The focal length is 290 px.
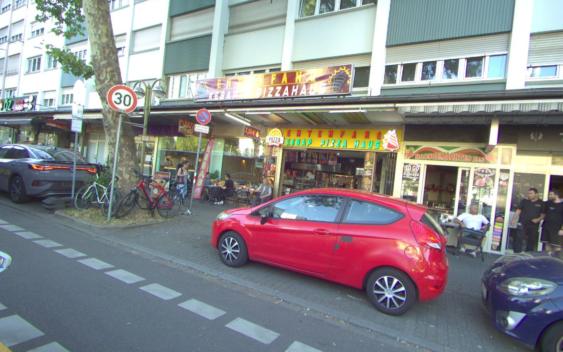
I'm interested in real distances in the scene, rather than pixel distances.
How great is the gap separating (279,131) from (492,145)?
6.77m

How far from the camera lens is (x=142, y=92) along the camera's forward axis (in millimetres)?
10331

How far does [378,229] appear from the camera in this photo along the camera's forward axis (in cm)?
379

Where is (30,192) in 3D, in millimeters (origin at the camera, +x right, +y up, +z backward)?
(-6677, -213, -7668)

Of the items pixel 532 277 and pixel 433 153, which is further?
pixel 433 153

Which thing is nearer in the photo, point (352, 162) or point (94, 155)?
point (352, 162)

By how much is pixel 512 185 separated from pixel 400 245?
20.2 feet

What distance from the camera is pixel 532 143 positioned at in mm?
7459

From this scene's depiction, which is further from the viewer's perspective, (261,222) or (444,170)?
(444,170)

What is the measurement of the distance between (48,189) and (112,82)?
3628mm

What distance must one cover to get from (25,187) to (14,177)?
87cm

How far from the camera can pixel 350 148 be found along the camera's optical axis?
9.79m

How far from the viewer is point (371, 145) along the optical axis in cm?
938

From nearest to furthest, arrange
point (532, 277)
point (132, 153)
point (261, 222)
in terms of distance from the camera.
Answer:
point (532, 277)
point (261, 222)
point (132, 153)

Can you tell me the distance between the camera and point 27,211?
7244mm

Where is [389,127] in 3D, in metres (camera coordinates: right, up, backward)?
(3.42, 1.73, -9.27)

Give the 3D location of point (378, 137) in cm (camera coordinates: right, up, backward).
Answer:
(307, 142, -928)

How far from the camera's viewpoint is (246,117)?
1086cm

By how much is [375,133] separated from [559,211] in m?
4.88

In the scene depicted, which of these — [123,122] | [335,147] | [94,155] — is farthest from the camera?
[94,155]

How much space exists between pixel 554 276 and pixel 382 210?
1.83 meters

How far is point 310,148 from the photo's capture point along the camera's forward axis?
10.6 metres

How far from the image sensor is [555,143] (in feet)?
23.7
